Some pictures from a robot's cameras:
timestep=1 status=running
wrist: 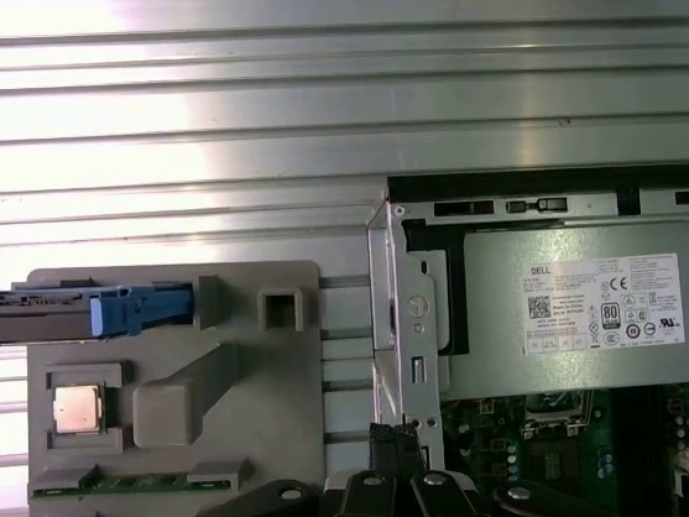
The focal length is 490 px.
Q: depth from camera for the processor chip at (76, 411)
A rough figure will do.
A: Looks like 355 millimeters.
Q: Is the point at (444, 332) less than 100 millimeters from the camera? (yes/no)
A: no
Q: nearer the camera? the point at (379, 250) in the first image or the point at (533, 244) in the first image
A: The point at (533, 244) in the first image is nearer.
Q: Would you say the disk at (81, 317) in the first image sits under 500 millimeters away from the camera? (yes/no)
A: yes
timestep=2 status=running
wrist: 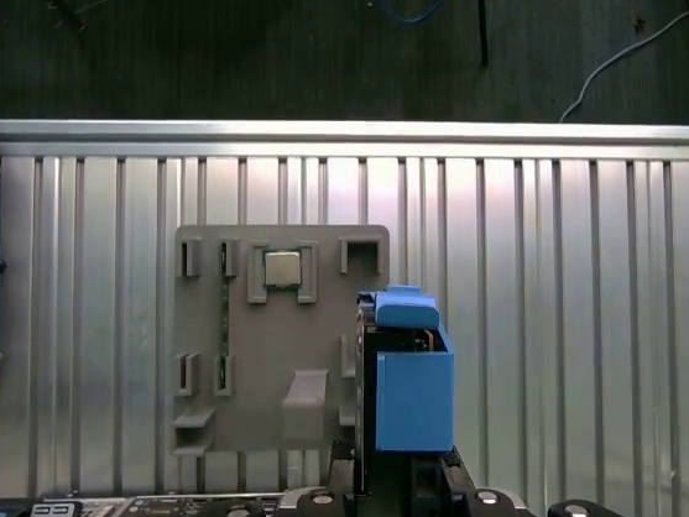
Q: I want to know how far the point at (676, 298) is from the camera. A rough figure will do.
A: 487 millimeters or so.
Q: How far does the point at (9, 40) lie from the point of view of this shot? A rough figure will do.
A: 1336 millimeters or so.
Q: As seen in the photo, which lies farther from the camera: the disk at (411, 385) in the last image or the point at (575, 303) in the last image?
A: The point at (575, 303) in the last image, by depth.
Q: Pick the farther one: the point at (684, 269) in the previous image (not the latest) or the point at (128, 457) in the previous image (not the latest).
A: That's the point at (128, 457) in the previous image (not the latest).
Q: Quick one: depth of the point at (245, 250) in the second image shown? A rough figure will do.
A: About 470 millimeters.
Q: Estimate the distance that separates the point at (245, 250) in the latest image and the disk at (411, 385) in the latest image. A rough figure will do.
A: Around 366 millimeters, point to point.
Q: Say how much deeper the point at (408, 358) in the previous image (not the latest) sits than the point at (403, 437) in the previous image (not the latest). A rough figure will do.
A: Estimated 52 millimeters.
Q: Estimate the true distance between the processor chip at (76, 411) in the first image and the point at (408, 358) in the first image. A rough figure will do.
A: Straight line: 273 millimeters.
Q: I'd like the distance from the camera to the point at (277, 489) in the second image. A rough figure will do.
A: About 476 millimeters from the camera.
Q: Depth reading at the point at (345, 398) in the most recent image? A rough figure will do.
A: 475 millimeters from the camera.
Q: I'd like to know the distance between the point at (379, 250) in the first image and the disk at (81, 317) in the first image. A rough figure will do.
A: About 208 millimeters, straight-line.
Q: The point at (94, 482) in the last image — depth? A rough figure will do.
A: That's 478 millimeters.
